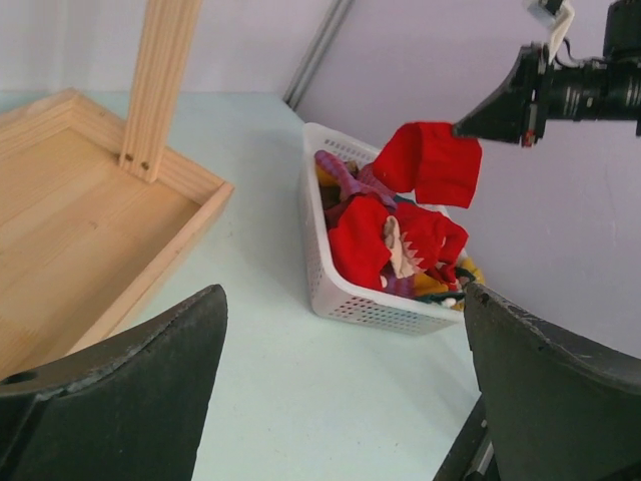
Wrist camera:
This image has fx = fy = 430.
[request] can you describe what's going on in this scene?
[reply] a black robot gripper at the upper right is holding a piece of red fabric over a white plastic basket full of colorful cloth items. the basket sits on a pale table next to a shallow wooden tray with a wooden post. the dark fingers of the camera's own gripper show at the bottom left and right.
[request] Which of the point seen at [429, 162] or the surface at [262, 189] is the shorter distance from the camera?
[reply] The point seen at [429, 162].
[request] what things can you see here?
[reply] white basket, colorful cloth items, wooden tray and post, black grippers, pale table
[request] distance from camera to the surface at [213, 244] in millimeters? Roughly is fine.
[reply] 568 mm.
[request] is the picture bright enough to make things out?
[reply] yes, it's evenly lit and clear enough to see things, though a bit soft and grainy.
